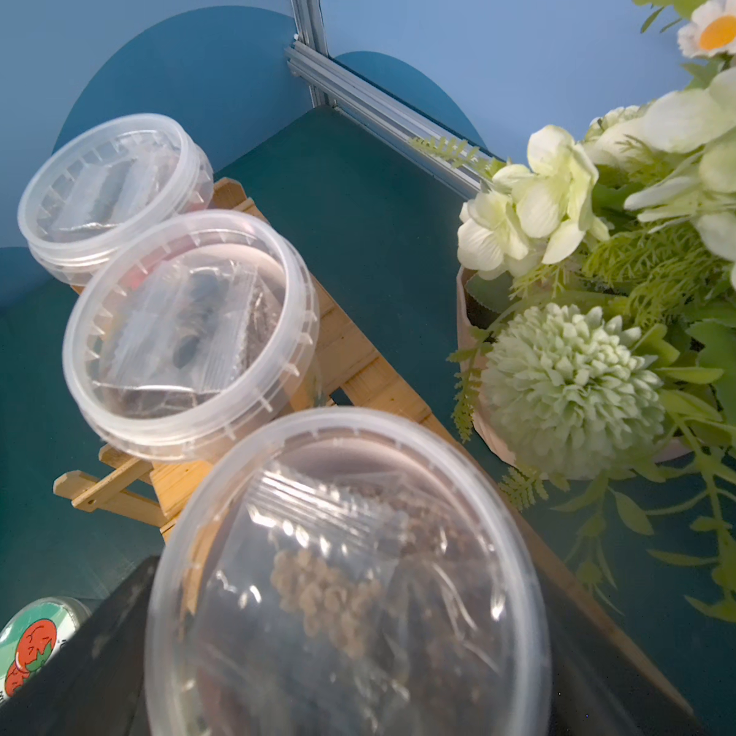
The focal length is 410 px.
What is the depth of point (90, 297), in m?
0.117
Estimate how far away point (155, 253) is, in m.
0.126
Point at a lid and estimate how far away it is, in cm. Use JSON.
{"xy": [347, 599], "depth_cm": 7.4}
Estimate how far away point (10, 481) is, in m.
0.500
